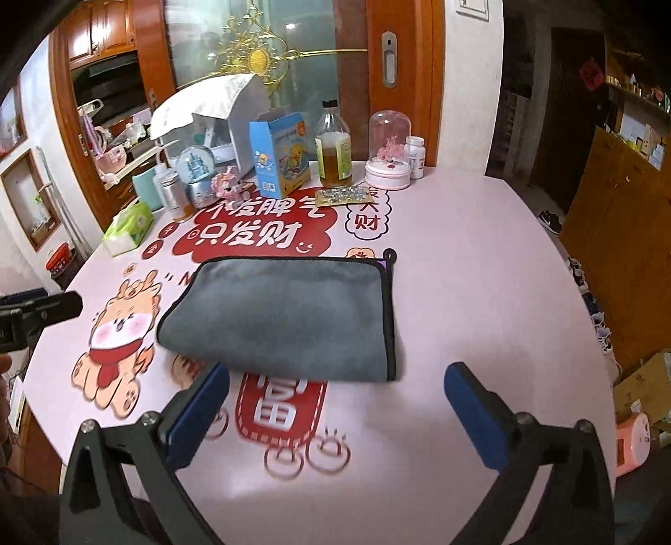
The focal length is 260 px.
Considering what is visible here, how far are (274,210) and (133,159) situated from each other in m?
1.57

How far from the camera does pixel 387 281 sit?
1.128 ft

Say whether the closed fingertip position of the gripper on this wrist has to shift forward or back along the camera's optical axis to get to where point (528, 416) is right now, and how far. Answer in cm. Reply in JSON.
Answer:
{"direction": "back", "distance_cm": 6.4}

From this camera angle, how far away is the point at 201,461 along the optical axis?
20.1 cm

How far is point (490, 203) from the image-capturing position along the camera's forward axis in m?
0.50

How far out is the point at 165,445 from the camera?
5.8 cm

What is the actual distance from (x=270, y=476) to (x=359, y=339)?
6.92 inches

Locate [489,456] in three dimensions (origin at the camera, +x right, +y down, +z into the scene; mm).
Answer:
(55, 60, 65)

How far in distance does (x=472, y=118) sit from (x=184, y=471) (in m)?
0.90

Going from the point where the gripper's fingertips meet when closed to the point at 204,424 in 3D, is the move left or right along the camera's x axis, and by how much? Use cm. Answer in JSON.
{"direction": "left", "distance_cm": 5.5}

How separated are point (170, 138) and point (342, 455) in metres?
0.78

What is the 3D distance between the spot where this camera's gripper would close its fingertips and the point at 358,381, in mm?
135

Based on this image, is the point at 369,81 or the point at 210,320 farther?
the point at 369,81

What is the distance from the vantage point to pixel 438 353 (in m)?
0.28

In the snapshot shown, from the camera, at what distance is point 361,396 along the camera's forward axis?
9.86 inches

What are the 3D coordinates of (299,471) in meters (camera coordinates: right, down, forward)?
(-0.035, 0.175, 0.200)

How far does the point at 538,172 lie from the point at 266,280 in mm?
3427

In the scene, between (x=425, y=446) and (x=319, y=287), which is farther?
(x=319, y=287)

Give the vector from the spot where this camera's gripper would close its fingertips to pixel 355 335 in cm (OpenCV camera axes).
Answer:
(2.0, 1.5, 15.4)

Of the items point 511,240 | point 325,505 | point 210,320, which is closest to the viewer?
point 325,505

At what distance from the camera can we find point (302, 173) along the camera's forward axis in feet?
1.83

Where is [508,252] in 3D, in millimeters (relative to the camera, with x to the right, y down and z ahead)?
(310, -65, 384)

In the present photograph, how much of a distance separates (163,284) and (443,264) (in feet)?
1.55

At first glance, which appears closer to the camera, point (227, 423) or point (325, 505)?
point (325, 505)

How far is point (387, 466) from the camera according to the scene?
19.9 centimetres

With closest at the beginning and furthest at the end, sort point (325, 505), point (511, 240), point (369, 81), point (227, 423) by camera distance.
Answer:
point (325, 505) < point (227, 423) < point (511, 240) < point (369, 81)

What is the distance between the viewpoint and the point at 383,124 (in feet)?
1.46
